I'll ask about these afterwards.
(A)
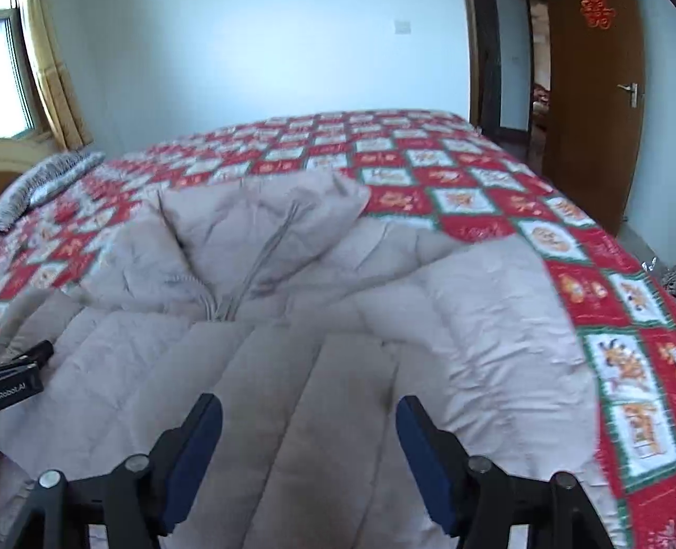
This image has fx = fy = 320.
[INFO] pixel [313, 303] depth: 238 millimetres.
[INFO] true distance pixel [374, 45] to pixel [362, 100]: 390 millimetres.
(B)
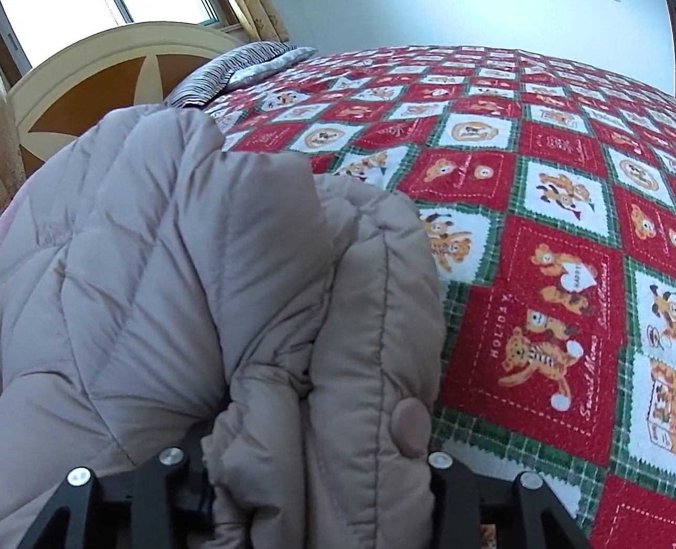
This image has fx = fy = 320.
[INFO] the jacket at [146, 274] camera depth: 94 millimetres.
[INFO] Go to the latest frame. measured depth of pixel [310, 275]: 95 millimetres.
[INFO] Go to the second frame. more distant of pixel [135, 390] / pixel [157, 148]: Pixel [157, 148].
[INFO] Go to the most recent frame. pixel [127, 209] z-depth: 102 millimetres.
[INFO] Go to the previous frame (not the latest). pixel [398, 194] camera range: 430 millimetres.
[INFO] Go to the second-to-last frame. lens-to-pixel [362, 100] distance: 1800 millimetres.
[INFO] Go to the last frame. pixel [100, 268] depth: 96 millimetres.
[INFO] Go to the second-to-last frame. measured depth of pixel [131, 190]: 630 millimetres.
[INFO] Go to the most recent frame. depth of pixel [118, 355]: 87 millimetres.
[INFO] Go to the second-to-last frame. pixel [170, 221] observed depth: 300 millimetres.
